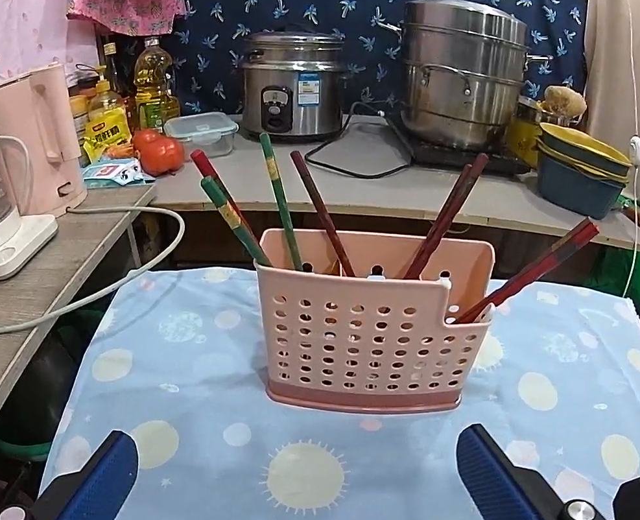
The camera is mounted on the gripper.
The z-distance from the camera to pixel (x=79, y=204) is 22.6 inches.
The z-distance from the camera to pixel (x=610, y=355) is 15.7 inches.
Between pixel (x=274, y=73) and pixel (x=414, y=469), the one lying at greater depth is pixel (x=274, y=73).
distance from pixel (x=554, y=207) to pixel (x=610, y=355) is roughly 16.1 inches
